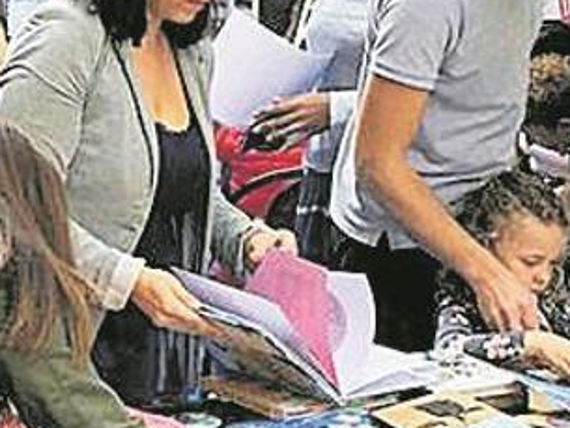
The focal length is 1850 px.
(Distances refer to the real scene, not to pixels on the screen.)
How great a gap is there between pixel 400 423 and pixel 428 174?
1.82 feet

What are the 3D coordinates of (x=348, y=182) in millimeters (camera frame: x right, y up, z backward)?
(92, 46, -2671)

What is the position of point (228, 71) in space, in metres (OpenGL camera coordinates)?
(-0.10, 0.25, -3.28)

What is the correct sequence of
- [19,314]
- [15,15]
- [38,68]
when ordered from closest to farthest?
[19,314], [38,68], [15,15]

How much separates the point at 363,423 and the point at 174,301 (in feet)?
0.84

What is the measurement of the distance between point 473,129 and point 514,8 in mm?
176

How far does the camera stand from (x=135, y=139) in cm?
226

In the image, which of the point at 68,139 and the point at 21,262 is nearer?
the point at 21,262

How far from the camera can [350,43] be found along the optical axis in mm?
3416

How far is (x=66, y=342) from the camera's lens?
1649mm

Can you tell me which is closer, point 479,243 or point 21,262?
point 21,262

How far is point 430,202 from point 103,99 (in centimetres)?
48

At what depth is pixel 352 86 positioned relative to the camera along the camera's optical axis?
133 inches

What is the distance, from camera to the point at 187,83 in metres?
2.37

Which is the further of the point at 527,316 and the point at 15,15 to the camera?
the point at 15,15

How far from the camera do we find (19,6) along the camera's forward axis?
4.02 meters

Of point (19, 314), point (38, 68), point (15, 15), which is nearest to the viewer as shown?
point (19, 314)

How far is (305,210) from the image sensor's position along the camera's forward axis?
293cm

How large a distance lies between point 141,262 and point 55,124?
201 millimetres

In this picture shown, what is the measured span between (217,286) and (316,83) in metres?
1.29

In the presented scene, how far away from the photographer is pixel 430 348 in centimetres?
265

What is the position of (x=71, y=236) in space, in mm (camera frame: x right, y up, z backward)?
(-215, -23, -1899)

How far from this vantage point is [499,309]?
7.93 ft
